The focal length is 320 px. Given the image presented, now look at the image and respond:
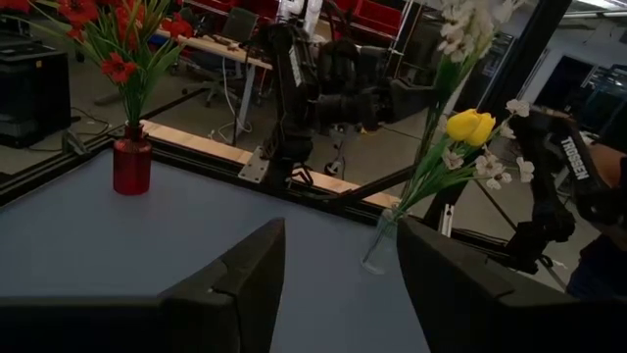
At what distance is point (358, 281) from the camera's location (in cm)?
54.6

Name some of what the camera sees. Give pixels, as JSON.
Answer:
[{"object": "clear glass vase", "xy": [381, 240]}]

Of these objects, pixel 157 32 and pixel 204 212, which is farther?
pixel 204 212

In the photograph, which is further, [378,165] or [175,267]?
[378,165]

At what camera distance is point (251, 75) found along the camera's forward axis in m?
2.912

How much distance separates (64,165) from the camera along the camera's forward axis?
56.5 cm

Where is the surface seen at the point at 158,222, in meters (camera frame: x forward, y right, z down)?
(0.529, -0.263, 0.071)

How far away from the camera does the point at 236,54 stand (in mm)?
2608

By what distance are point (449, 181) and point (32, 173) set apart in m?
0.669

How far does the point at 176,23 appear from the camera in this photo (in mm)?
429

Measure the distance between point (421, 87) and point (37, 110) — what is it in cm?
246.7

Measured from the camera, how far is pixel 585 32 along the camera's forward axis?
4235 mm

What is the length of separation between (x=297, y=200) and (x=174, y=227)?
266 mm

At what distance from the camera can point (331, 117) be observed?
1.704 ft

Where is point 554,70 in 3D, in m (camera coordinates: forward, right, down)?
(4.460, 3.404, -1.554)

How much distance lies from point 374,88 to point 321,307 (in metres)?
0.329

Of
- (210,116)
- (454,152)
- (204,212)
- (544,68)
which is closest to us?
(454,152)

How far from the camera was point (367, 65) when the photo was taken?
19.02 inches
